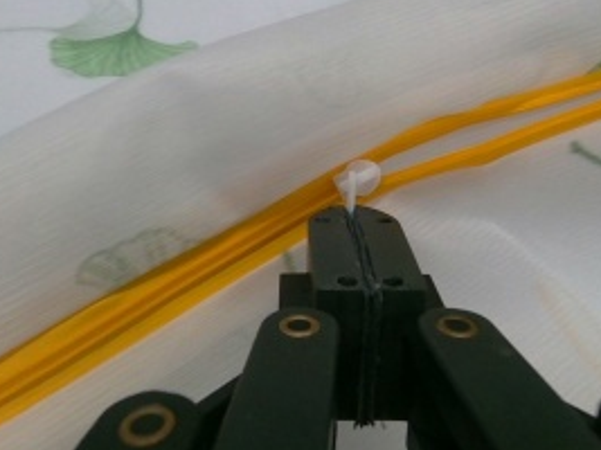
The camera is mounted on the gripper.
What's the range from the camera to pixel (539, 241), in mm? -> Maybe 119 mm.
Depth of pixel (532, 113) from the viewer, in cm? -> I'd say 11.2 cm.
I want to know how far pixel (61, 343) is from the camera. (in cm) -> 9.2 cm.
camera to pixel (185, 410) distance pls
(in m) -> 0.059 m from the camera.
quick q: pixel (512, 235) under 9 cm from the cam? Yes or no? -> No.
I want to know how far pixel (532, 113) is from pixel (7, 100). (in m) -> Roughly 0.162 m in a straight line.
